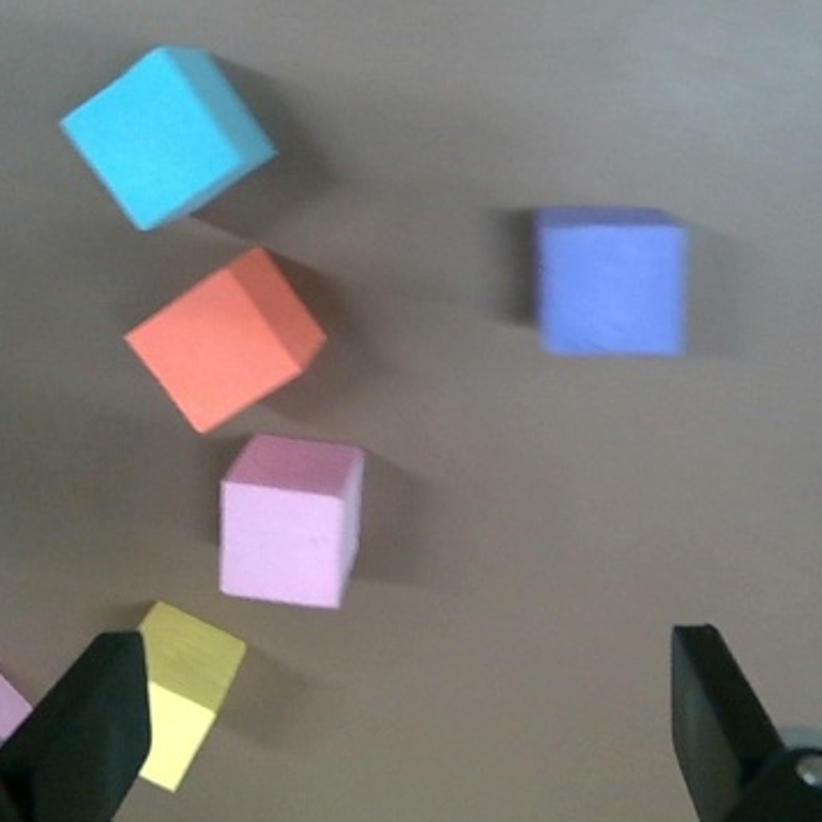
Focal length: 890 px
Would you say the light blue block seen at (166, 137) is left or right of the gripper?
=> left
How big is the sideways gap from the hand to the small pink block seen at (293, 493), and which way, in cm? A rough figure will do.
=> left 7 cm
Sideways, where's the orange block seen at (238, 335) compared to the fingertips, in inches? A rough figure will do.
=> left 4 in
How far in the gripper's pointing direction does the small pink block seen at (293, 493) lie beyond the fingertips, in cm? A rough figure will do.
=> approximately 26 cm
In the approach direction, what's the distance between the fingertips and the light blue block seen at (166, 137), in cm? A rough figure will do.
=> approximately 25 cm
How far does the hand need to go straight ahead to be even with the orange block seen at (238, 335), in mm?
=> approximately 254 mm
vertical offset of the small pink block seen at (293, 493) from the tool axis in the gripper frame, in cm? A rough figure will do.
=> down 6 cm
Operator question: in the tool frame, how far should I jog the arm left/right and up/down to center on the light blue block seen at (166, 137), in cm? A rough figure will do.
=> left 12 cm / up 11 cm
